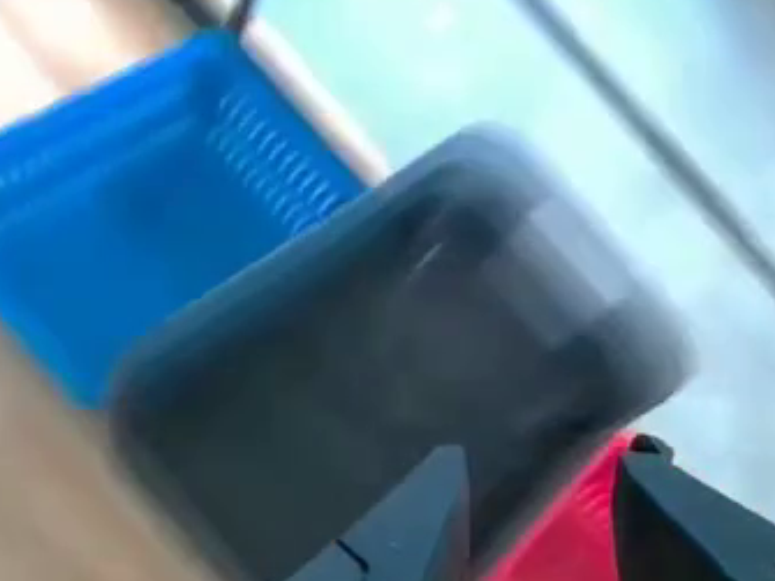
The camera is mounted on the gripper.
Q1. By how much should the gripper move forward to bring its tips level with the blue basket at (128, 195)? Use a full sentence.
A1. The axial distance from the jaws to the blue basket at (128, 195) is 11.7 inches.

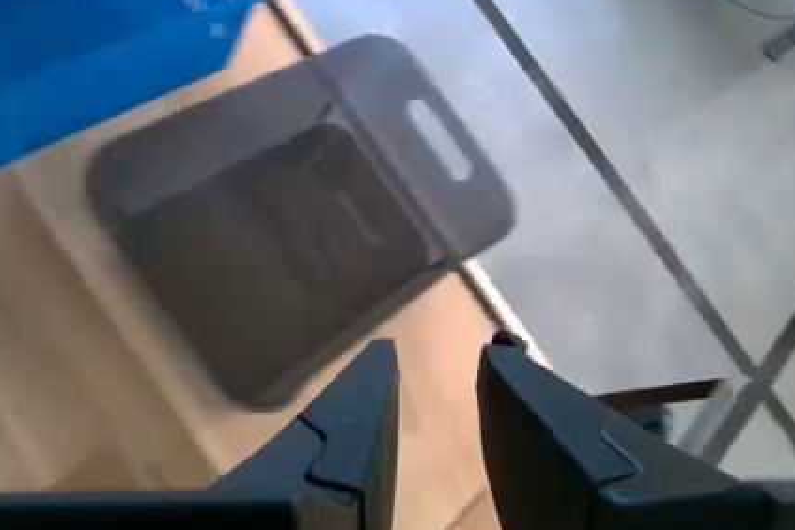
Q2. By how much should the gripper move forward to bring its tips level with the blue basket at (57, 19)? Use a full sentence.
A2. The axial distance from the jaws to the blue basket at (57, 19) is 10.8 inches.

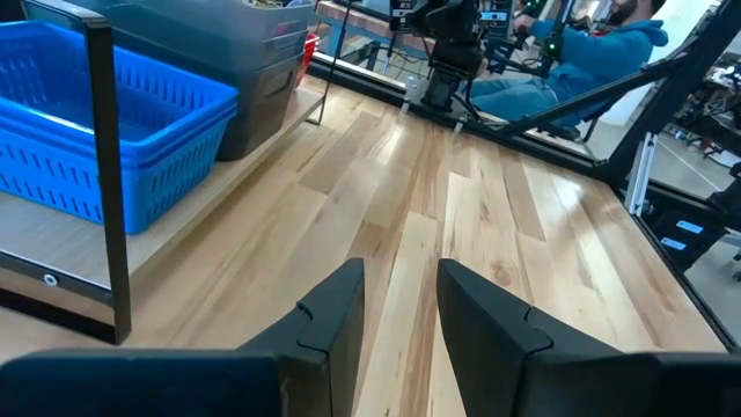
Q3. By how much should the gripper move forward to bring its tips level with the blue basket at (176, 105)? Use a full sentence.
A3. The axial distance from the jaws to the blue basket at (176, 105) is 7.3 inches.

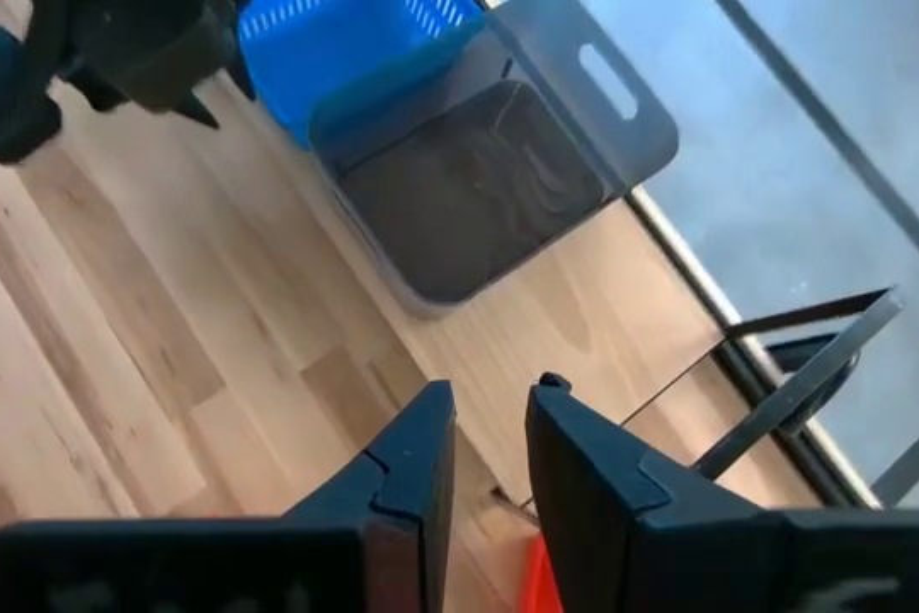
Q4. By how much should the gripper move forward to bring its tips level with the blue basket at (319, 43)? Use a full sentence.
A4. The axial distance from the jaws to the blue basket at (319, 43) is 14.3 inches.

